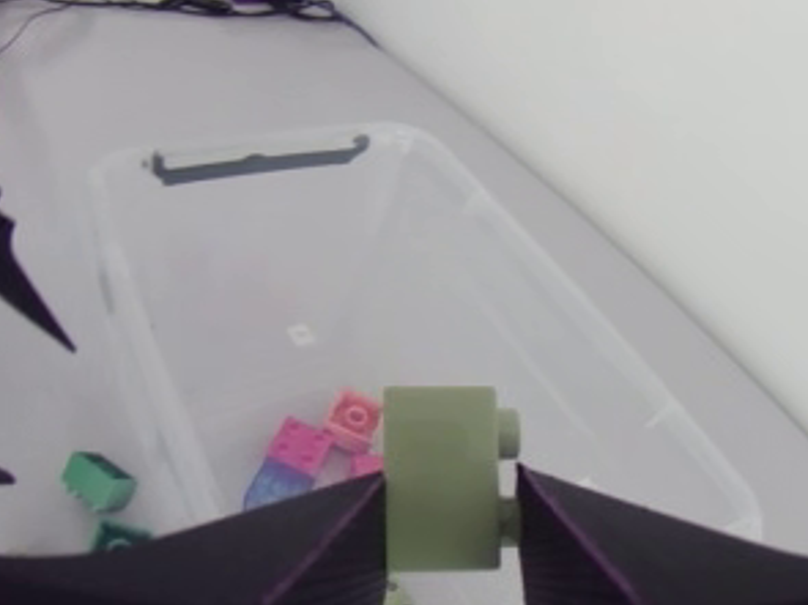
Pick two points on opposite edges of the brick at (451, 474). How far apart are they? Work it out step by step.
Physical span ~ 3.0 cm
Endpoints: (451, 387), (451, 570)
Span in the image = 570 - 387 = 183 px
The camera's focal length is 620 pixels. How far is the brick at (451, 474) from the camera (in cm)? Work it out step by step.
Depth = focal length * physical span / span in the image = 620 * 3.0 / 183 = 10.2 cm
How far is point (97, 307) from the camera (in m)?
0.393
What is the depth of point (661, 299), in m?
0.621
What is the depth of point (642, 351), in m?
0.551
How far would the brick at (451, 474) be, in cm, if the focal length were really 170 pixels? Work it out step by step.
Depth = focal length * physical span / span in the image = 170 * 3.0 / 183 = 2.8 cm
